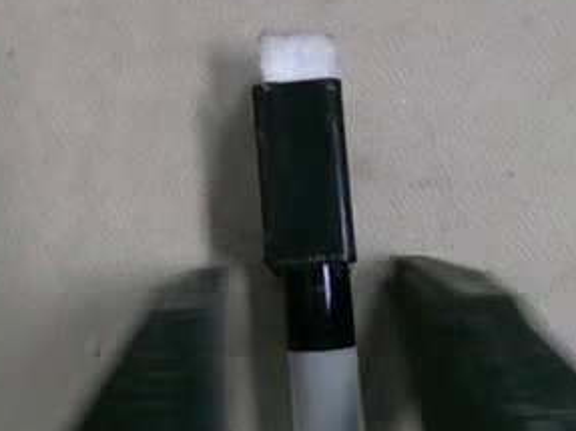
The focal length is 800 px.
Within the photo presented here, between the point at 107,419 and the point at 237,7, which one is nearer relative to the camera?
the point at 107,419

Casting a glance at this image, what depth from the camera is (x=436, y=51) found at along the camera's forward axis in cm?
11.4

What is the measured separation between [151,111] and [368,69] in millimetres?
31

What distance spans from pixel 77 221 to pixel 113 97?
18 millimetres

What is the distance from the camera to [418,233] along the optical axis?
112 millimetres

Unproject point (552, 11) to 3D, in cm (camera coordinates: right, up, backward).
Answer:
(3.8, 3.0, -11.6)

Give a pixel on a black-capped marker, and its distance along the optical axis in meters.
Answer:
[308,241], 0.103 meters

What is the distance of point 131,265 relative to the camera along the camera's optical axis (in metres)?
0.109

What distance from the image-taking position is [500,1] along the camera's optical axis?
11.6 cm

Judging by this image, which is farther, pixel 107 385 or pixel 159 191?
pixel 159 191

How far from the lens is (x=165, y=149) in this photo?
110 millimetres

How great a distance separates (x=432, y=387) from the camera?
8.6cm

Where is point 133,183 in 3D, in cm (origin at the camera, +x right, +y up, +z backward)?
(-2.2, 0.4, -10.9)

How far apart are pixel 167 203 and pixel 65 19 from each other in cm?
3.1

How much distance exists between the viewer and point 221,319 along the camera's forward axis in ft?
0.282

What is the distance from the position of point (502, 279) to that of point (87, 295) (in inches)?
2.27

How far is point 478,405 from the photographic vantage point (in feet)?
0.240
